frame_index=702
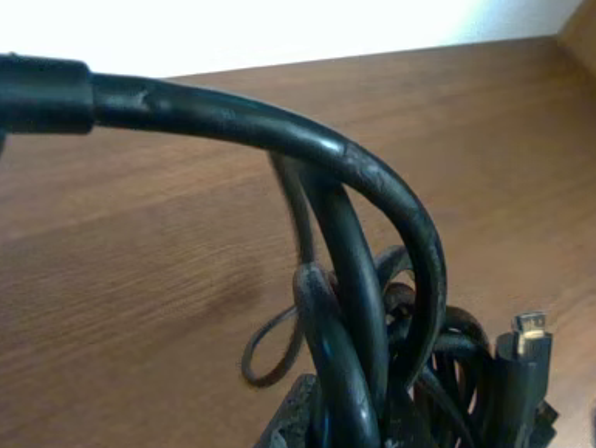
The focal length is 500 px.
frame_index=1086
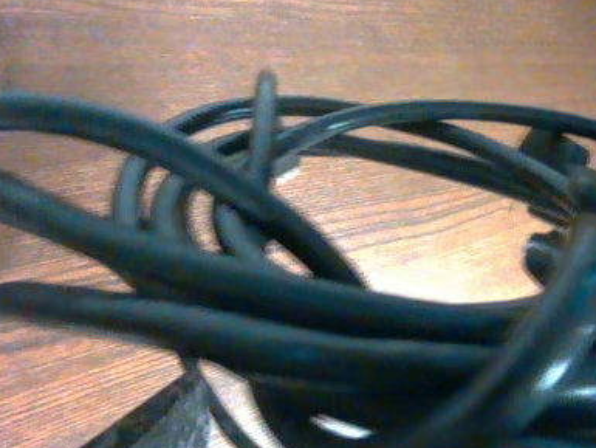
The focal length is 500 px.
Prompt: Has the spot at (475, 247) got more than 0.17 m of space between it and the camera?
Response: Yes.

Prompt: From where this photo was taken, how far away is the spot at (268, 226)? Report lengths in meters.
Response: 0.082 m.

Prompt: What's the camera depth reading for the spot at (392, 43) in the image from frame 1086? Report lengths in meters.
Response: 0.390 m.

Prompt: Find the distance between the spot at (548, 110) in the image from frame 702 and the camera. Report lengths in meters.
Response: 0.729 m.

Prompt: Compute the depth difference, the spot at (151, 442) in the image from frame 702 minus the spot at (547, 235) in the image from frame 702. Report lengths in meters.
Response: -0.225 m.

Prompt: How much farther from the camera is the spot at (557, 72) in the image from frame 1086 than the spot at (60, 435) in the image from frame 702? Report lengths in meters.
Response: 0.177 m.

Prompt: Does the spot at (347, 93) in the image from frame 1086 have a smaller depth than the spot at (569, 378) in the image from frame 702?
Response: Yes.

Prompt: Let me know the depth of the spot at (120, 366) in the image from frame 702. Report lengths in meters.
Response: 0.353 m.

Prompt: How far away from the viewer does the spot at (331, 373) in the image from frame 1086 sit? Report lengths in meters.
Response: 0.061 m.

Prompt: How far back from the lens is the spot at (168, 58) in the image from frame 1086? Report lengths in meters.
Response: 0.301 m.

